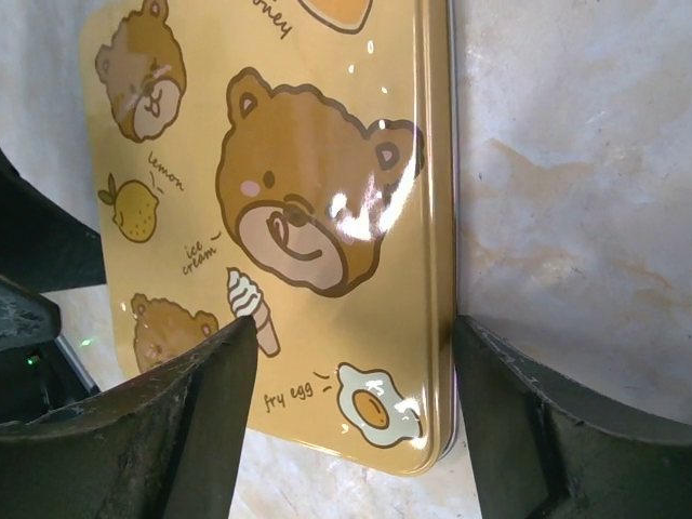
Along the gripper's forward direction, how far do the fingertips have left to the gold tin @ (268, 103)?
6.5 cm
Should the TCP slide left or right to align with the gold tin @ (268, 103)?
Left
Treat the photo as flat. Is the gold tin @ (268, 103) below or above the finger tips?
Above
